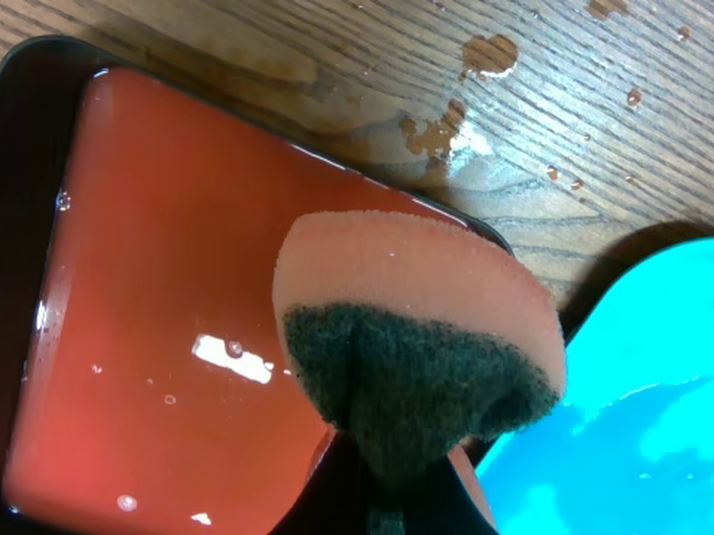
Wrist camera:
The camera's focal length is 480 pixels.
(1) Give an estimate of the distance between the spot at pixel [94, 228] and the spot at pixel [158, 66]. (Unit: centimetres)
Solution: approximately 7.4 cm
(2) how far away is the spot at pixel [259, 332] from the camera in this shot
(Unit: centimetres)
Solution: approximately 22.8 cm
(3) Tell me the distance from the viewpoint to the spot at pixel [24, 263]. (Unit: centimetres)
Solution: approximately 20.7 cm
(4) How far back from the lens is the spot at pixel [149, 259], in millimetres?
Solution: approximately 219 mm
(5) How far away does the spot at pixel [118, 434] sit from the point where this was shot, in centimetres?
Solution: approximately 25.6 cm
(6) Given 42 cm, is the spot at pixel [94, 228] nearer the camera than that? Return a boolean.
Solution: true
